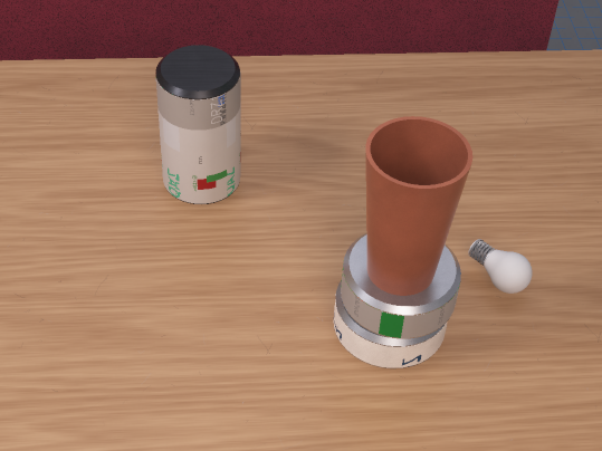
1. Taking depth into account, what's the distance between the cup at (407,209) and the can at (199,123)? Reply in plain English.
The distance from the cup at (407,209) to the can at (199,123) is 8.8 inches.
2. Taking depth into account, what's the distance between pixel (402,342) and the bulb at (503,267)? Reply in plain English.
The distance from pixel (402,342) to the bulb at (503,267) is 4.5 inches.
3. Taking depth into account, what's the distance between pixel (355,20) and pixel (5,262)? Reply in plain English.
The distance from pixel (355,20) to pixel (5,262) is 24.4 inches.
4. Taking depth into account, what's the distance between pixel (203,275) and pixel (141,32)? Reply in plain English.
The distance from pixel (203,275) to pixel (141,32) is 21.3 inches.
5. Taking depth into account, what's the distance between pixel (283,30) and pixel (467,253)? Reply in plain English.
The distance from pixel (283,30) to pixel (467,253) is 21.0 inches.
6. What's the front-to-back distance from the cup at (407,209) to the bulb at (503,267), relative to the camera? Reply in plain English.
The depth gap between the cup at (407,209) and the farther bulb at (503,267) is 5.9 inches.
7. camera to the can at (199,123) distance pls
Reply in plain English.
The distance from the camera to the can at (199,123) is 33.7 inches.
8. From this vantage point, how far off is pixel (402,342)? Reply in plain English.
Looking through the camera, pixel (402,342) is about 31.2 inches away.
